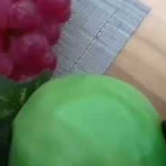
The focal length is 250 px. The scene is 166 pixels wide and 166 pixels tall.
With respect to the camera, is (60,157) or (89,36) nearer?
(60,157)

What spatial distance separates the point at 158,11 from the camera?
17.8 centimetres

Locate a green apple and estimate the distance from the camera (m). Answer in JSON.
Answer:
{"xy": [87, 150], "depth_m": 0.082}

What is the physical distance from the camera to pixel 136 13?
0.177 m

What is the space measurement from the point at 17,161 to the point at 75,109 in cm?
2.9

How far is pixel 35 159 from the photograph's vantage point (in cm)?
8.4

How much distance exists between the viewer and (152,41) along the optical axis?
0.173 metres

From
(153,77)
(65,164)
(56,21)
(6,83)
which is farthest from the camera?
(153,77)

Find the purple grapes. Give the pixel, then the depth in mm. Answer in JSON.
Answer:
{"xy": [12, 22], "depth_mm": 127}

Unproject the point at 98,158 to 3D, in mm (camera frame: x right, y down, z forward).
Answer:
(5, 25, 81)

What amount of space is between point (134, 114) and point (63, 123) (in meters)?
0.028

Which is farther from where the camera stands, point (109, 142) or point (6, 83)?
point (6, 83)

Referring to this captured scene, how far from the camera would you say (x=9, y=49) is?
0.127 m

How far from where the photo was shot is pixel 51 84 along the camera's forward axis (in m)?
0.104

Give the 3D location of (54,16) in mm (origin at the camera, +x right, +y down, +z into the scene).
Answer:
(-16, -36, 135)

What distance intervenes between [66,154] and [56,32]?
3.29 inches

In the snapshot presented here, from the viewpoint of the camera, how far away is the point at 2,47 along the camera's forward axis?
12.7 cm

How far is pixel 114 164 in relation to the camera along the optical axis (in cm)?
8.1

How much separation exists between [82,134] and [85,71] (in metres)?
0.087
